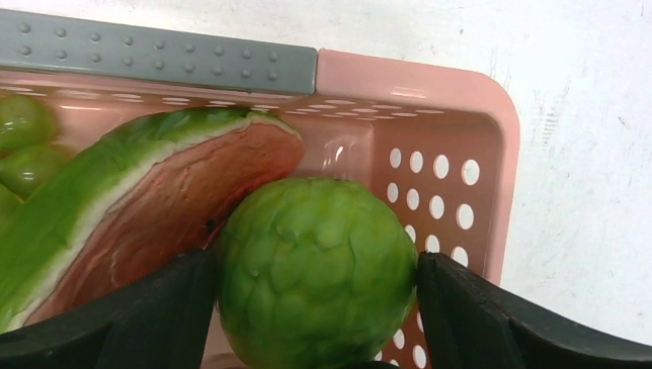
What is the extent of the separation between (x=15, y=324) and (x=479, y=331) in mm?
107

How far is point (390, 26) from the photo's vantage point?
202 mm

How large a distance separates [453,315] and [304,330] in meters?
0.04

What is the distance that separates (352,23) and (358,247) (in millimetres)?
113

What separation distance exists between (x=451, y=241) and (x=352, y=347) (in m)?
0.05

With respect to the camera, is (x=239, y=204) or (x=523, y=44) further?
(x=523, y=44)

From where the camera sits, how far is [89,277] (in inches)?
4.47

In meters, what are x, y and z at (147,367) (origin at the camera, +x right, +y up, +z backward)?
(-0.038, -0.039, -0.091)

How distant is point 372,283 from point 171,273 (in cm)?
5.5

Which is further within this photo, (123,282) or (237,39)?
(123,282)

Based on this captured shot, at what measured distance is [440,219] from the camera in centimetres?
15.6

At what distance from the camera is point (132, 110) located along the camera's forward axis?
166 millimetres

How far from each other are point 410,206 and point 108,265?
10.9cm

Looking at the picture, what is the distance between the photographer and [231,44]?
0.10m

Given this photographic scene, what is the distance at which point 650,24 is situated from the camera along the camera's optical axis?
0.838 ft

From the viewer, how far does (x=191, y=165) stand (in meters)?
0.13

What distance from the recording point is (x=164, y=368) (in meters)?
0.10

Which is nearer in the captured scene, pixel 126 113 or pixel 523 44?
pixel 126 113

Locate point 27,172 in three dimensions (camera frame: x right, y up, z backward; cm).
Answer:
(-9.7, 0.4, -14.1)

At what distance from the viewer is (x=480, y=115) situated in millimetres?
127

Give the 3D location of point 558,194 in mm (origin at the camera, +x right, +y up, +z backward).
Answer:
(133, -6, -252)

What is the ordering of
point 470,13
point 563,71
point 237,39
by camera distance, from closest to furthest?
point 237,39 < point 470,13 < point 563,71

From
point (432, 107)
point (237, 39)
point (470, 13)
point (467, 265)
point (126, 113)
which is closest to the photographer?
point (237, 39)
